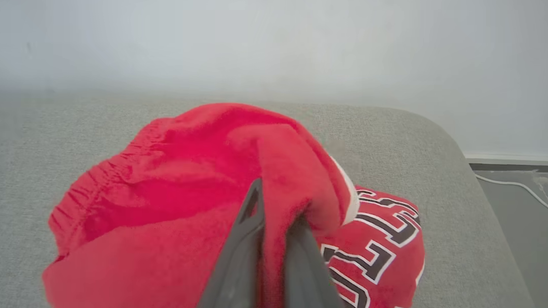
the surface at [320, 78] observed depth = 42.0 centimetres
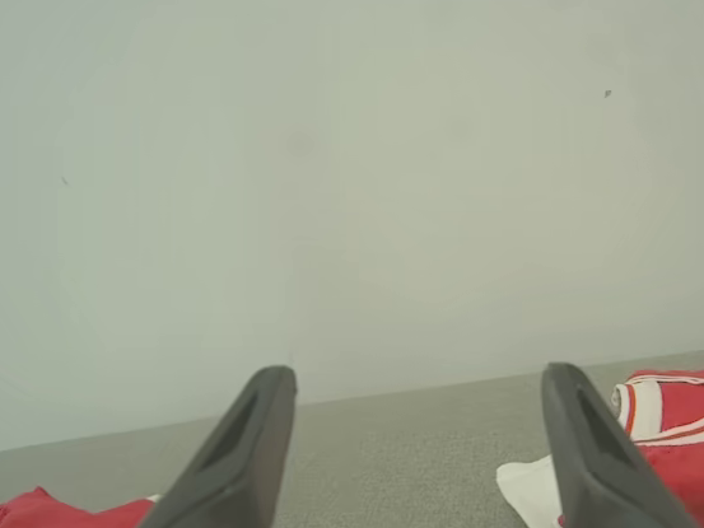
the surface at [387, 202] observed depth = 63.7 centimetres
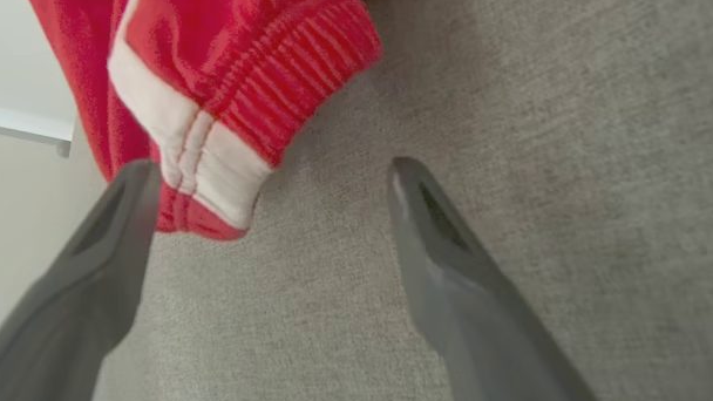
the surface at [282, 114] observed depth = 11.7 centimetres
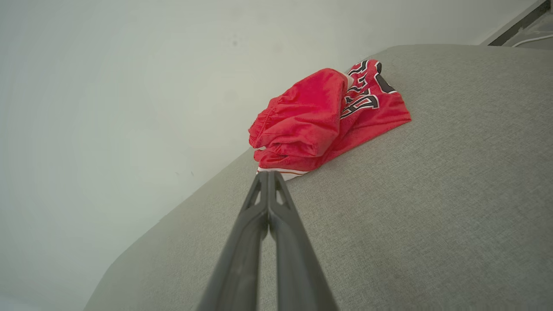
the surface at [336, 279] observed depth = 20.0 centimetres
